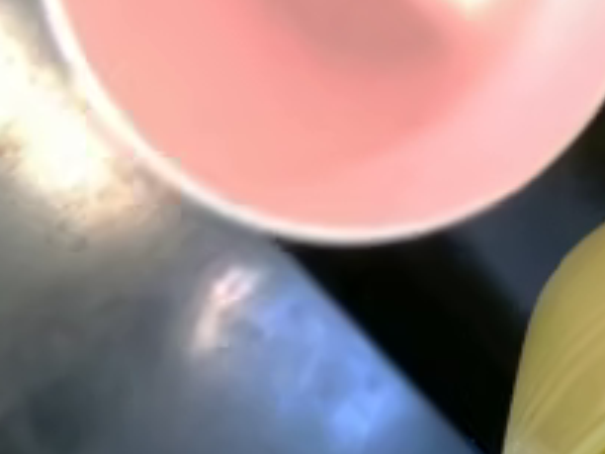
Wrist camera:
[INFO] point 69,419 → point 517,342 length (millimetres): 105
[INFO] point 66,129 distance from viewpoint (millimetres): 212
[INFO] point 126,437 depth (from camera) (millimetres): 231
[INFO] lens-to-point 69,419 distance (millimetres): 231
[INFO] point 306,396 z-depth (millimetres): 224
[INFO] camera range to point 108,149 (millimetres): 212
